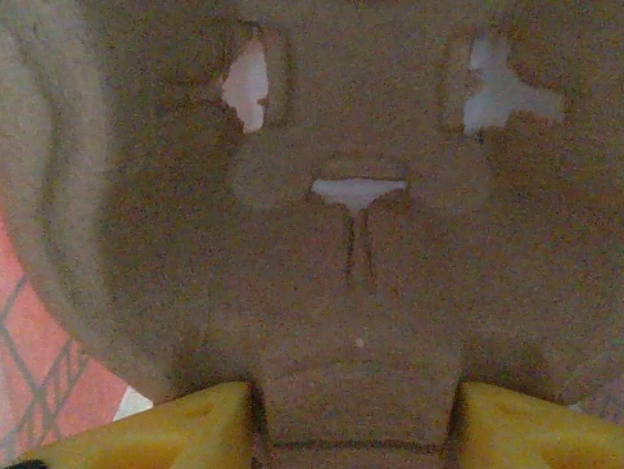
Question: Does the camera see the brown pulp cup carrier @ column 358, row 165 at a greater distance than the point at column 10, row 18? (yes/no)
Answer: Yes

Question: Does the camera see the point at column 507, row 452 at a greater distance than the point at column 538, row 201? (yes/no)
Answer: No

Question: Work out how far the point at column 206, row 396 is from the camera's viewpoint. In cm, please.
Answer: 8.6 cm

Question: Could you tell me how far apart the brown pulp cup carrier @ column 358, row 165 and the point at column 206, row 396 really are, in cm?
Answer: 5.4 cm

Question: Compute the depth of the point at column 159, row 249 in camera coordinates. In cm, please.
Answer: 8.6 cm

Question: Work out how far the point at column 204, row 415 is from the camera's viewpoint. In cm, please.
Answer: 7.9 cm

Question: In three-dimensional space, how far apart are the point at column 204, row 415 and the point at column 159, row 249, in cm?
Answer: 2.8 cm

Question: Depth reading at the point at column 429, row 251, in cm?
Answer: 9.5 cm

